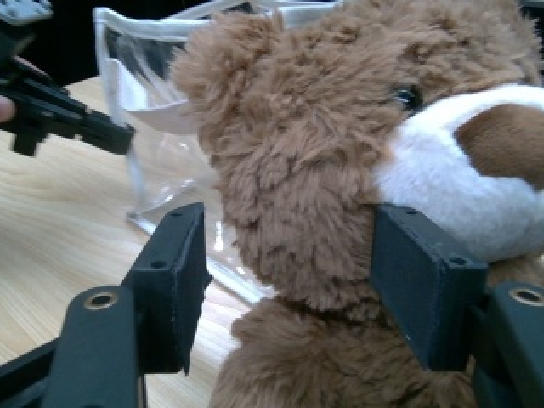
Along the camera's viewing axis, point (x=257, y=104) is 13.5 cm out.
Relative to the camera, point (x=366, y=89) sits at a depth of 12.8 cm.
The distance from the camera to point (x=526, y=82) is 13.0 cm.
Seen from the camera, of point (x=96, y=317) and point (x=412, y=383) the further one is point (x=412, y=383).
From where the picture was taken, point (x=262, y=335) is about 14.3 cm away.
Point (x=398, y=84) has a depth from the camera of 12.7 cm.
